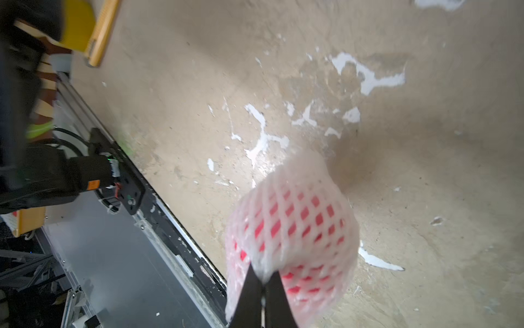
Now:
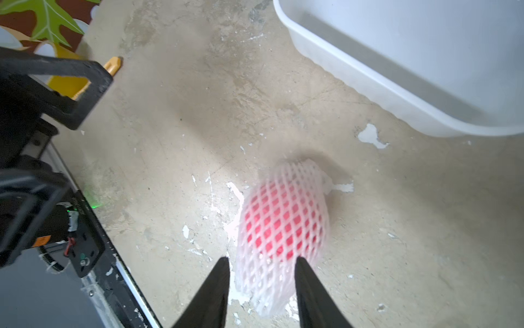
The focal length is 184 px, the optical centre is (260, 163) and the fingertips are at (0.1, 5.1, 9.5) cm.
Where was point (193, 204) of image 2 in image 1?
[213, 135]
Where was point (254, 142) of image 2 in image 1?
[271, 48]
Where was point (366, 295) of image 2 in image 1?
[417, 208]
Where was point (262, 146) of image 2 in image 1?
[281, 51]
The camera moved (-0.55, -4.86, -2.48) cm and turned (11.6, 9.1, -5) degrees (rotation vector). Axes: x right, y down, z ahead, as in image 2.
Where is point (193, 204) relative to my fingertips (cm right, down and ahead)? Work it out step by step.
Match in image 1: (213, 135)
Lens distortion: small, but non-square pixels can throw off triangulation
Depth by eye ≈ 27.4 cm
Right of the camera ≈ -10.0 cm
Down from the camera ≈ 5.6 cm
From the fingertips = (right, down, depth) - fingertips = (-10.0, 5.6, 27.4) - (0.1, 5.1, 9.5) = (-10.1, 0.5, 17.9) cm
If I closed now, would that point be between the fingertips? no
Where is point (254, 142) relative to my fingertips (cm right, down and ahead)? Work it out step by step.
Match in image 1: (271, 48)
Lens distortion: small, but non-square pixels can throw off triangulation
Depth by eye ≈ 24.9 cm
Right of the camera = (x - centre x) · depth / focal length = (254 - 260) · 24.9 / 184 = -0.8 cm
Down from the camera = (y - centre y) · depth / focal length = (142 - 163) · 24.9 / 184 = -2.8 cm
From the fingertips = (right, down, depth) - fingertips = (-0.8, -2.8, 24.9) - (0.1, 5.1, 9.5) = (-0.9, -7.9, 15.4) cm
If I closed now, would that point be between the fingertips? no
